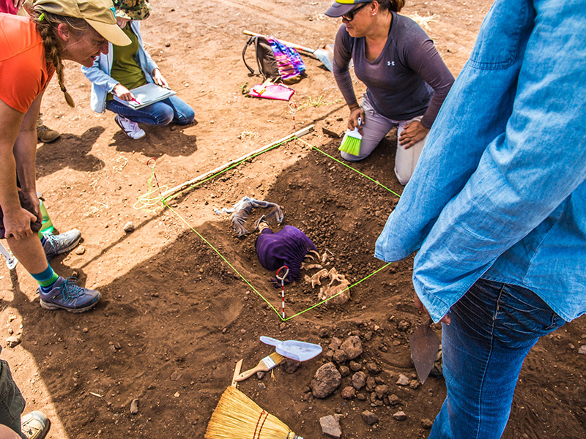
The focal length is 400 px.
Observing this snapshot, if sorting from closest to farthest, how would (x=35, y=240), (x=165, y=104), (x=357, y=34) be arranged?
(x=35, y=240) → (x=357, y=34) → (x=165, y=104)

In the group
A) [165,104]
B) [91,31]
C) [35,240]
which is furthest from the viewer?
[165,104]

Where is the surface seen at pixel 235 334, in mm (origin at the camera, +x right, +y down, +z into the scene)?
(-384, 769, 2640)

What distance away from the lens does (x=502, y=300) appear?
48.4 inches

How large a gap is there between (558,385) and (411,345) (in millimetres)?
854

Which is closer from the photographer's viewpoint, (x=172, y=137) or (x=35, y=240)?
(x=35, y=240)

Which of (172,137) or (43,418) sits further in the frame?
(172,137)

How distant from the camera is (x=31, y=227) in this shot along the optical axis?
8.41 ft

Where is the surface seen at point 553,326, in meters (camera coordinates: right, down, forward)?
(0.81, 0.33, 1.25)

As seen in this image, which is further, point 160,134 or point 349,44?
point 160,134

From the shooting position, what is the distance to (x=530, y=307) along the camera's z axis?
1203mm

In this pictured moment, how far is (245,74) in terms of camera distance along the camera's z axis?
5.74 meters

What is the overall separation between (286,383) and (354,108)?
279cm

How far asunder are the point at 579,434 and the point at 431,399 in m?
0.74

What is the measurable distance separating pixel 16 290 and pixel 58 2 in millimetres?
2250

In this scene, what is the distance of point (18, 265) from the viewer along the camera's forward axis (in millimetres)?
3293

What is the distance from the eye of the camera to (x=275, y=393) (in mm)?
2323

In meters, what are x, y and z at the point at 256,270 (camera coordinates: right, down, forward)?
(-0.30, 0.41, 3.22)

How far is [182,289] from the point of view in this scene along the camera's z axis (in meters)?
3.00

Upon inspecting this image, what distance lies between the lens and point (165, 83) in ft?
15.8

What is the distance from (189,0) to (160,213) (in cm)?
642

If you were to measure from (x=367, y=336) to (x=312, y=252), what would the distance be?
3.21 feet

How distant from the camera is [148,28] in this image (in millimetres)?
7069
